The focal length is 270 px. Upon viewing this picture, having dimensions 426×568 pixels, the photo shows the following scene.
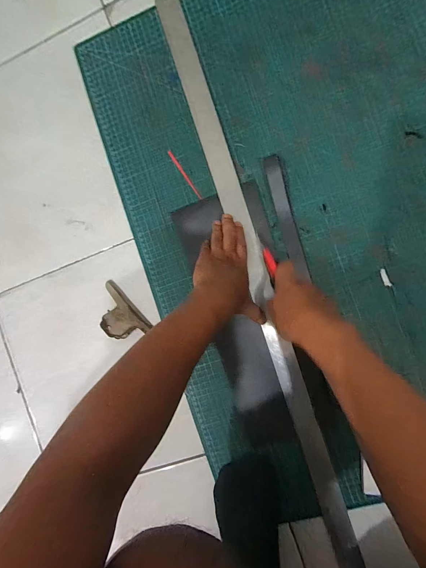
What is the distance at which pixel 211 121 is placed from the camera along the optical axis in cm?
45.0

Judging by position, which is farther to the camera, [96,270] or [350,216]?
[96,270]

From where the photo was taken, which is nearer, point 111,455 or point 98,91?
point 111,455

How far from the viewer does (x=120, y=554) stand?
187 mm

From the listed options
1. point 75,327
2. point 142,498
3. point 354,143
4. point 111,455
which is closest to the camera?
point 111,455

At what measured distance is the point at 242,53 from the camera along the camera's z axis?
454 mm

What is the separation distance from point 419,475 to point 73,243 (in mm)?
571

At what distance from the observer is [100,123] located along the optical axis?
0.491 metres

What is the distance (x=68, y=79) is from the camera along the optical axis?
493 millimetres

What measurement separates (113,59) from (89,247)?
32.9cm

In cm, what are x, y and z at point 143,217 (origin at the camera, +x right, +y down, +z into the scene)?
(-12.1, -11.5, 47.9)

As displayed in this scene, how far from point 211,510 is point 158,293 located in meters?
0.374

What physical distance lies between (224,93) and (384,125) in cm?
25.5

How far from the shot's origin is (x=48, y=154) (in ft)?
1.630

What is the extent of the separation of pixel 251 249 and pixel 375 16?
15.60 inches

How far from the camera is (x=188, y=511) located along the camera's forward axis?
16.23 inches

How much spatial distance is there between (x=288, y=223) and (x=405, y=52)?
301 millimetres

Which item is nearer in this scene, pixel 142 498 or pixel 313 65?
pixel 142 498

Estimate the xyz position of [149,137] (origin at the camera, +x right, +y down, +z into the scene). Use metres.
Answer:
(-0.109, -0.252, 0.481)

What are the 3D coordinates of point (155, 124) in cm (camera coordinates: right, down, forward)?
(-9.9, -27.2, 47.8)

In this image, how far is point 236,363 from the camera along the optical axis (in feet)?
1.480

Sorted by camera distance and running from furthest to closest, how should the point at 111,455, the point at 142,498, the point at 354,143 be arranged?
1. the point at 354,143
2. the point at 142,498
3. the point at 111,455

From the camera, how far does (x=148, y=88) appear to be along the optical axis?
482 millimetres
